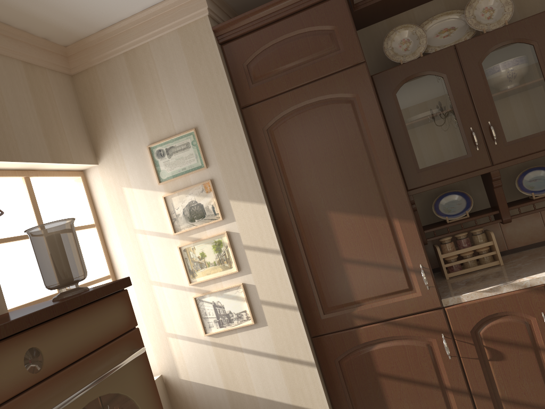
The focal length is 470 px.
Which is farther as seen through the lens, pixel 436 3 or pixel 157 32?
pixel 436 3

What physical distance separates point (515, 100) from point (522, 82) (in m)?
0.08

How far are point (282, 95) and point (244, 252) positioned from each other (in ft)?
2.45

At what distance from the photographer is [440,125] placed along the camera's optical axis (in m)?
2.27

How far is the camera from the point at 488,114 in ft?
7.23

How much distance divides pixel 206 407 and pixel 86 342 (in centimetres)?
123

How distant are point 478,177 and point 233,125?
134 cm

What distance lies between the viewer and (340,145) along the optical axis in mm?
2103

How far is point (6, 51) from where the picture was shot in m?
1.99

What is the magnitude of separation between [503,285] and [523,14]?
1418 mm

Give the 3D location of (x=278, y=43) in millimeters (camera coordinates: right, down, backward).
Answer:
(25, -734, -2153)

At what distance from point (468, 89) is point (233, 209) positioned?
1.24m

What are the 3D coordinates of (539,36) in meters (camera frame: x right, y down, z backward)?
(1.20, -0.76, -2.13)

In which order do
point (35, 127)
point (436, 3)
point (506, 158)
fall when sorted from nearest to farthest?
point (35, 127)
point (506, 158)
point (436, 3)

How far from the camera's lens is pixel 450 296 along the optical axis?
204cm

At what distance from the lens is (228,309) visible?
2245 mm

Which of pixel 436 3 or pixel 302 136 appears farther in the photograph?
pixel 436 3

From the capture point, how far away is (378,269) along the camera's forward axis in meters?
2.09

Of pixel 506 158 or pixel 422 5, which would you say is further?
pixel 422 5

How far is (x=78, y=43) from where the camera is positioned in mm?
2324

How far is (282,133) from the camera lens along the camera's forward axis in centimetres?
217

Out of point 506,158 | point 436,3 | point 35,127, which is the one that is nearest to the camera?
point 35,127

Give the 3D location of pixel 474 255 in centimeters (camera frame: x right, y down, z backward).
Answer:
(101, 26, -237)
